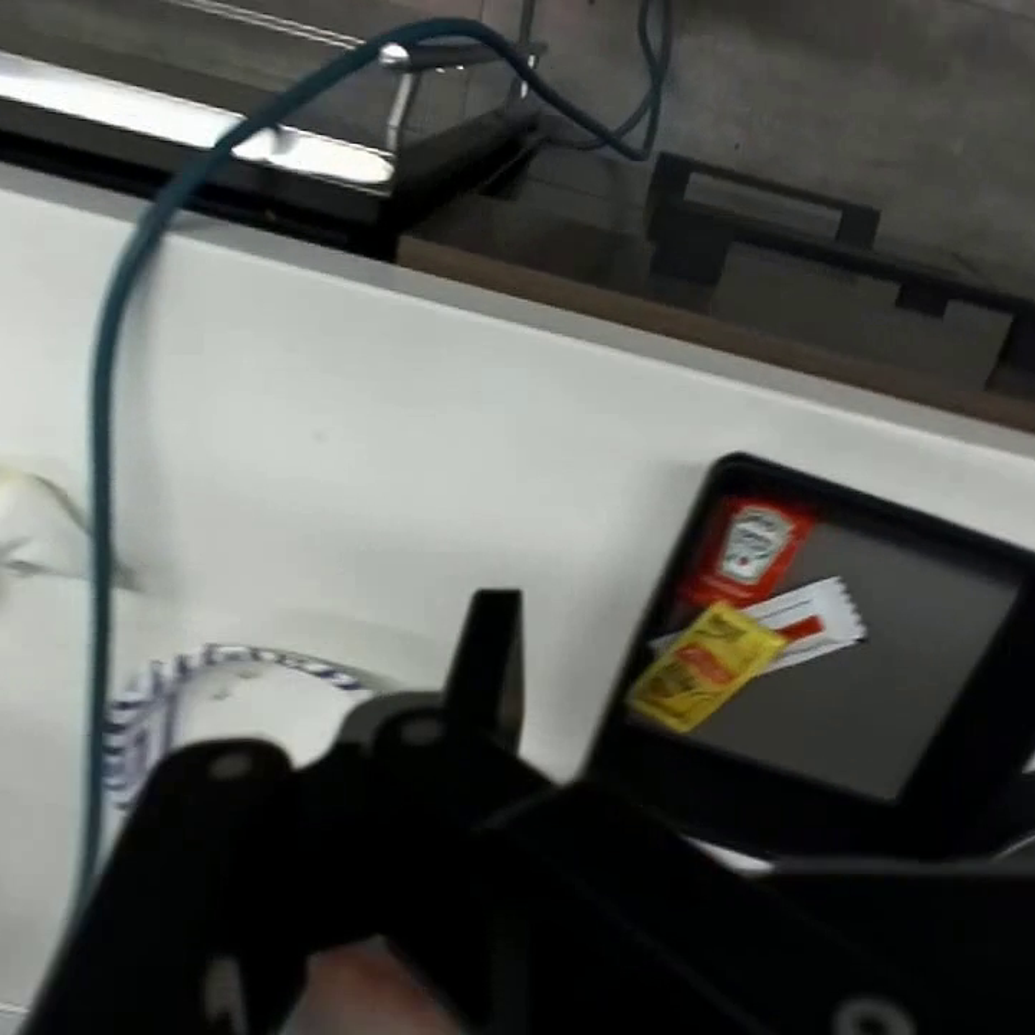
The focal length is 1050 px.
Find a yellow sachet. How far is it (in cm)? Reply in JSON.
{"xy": [728, 649], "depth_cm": 46.1}
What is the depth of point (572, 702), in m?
0.498
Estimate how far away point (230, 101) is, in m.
0.446
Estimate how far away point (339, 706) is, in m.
0.504
